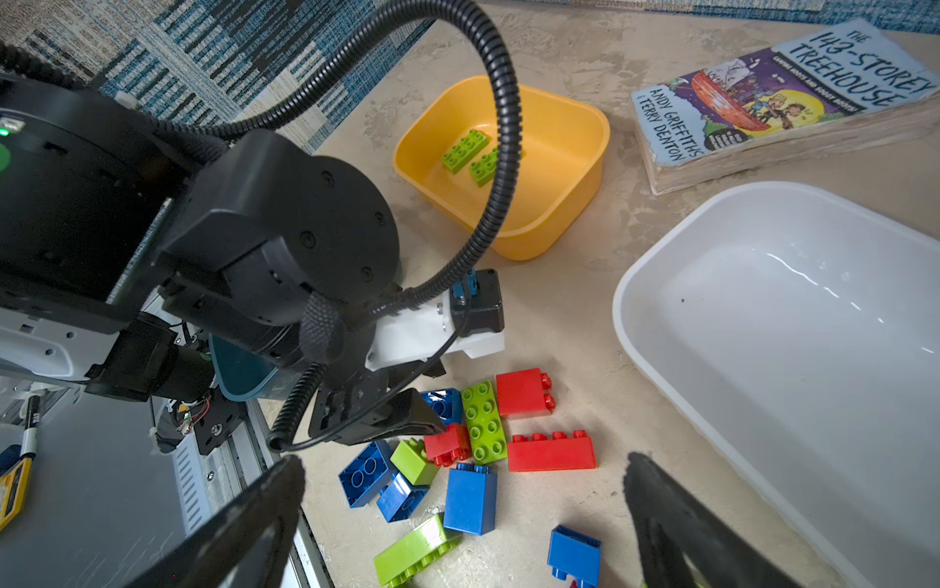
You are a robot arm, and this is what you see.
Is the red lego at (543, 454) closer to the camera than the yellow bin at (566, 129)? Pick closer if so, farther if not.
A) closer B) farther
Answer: A) closer
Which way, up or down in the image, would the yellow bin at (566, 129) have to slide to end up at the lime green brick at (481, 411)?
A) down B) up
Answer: A) down
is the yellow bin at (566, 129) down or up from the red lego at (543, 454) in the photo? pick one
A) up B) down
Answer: A) up
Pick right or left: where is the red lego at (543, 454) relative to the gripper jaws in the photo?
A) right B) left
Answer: A) right
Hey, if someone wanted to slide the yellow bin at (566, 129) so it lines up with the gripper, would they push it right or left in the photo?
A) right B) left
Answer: B) left
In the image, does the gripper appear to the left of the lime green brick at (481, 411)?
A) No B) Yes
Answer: B) Yes
